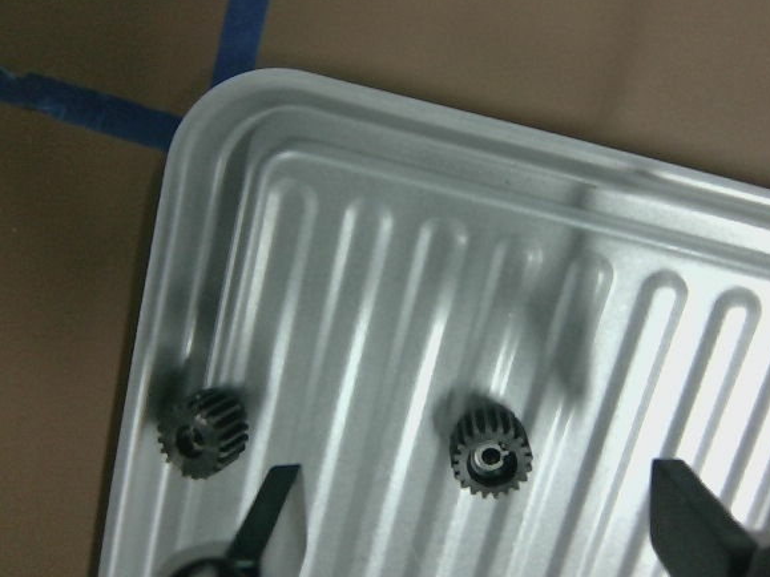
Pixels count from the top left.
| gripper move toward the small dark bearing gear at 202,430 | 0.071 metres to the left, then 0.012 metres up, then 0.003 metres forward |
